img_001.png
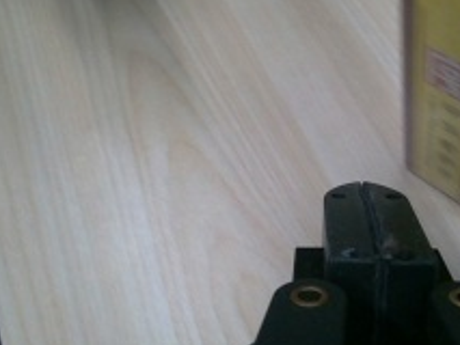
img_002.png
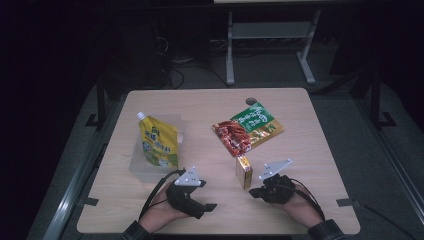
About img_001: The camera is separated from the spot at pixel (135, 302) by 138 mm.
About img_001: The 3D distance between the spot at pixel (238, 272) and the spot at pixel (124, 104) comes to 75 mm.
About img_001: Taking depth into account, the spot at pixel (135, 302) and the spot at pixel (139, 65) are 84 mm apart.
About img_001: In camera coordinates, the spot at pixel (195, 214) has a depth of 144 mm.
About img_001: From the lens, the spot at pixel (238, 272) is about 132 mm away.
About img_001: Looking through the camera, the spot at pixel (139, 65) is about 176 mm away.
